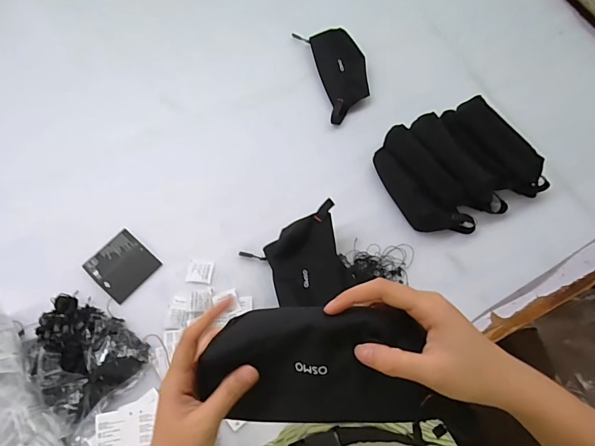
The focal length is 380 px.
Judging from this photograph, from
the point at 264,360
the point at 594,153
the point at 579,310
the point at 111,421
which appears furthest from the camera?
the point at 579,310

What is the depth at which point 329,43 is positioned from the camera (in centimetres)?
78.3

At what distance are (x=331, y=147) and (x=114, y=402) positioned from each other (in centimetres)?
54.5

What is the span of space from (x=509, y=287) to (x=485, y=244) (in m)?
0.078

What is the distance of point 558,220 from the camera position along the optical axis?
2.181ft

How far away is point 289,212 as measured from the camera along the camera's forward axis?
685 mm

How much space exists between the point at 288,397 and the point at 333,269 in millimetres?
287

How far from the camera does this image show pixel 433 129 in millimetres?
659

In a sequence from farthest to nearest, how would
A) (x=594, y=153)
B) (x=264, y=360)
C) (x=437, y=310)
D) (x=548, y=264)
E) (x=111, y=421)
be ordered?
(x=594, y=153) > (x=548, y=264) > (x=111, y=421) > (x=264, y=360) > (x=437, y=310)

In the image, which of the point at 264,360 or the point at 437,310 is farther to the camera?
the point at 264,360

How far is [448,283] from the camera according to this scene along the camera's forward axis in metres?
0.619

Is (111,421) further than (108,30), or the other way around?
(108,30)

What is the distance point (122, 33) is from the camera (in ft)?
2.976

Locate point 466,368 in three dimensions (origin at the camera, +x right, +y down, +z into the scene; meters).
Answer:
(0.116, 0.100, 0.259)

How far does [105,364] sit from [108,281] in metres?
0.133

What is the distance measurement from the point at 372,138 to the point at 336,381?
0.534m

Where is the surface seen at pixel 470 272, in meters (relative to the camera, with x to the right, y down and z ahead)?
(0.284, 0.081, 0.623)

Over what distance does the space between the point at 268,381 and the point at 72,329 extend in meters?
0.386

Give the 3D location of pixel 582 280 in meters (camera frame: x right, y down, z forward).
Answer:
(0.479, 0.096, 0.636)

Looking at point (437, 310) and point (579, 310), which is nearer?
point (437, 310)

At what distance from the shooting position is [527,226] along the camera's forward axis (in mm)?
653

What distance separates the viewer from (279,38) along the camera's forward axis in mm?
837

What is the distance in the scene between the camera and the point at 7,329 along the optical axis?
1.813 feet
